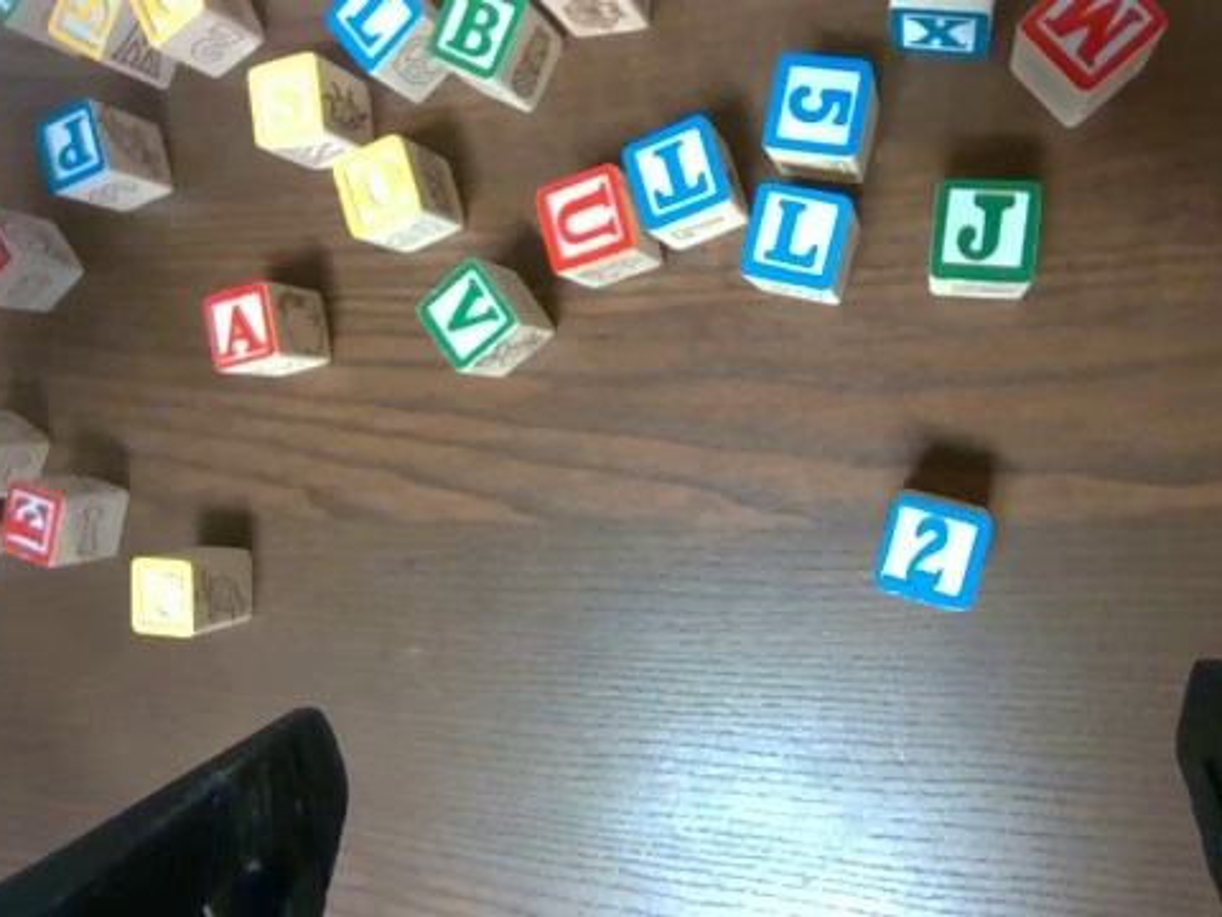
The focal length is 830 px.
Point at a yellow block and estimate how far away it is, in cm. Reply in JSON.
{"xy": [375, 179], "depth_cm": 29.3}
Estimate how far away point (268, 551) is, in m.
0.345
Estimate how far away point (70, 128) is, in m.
0.325
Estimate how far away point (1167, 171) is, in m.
0.258
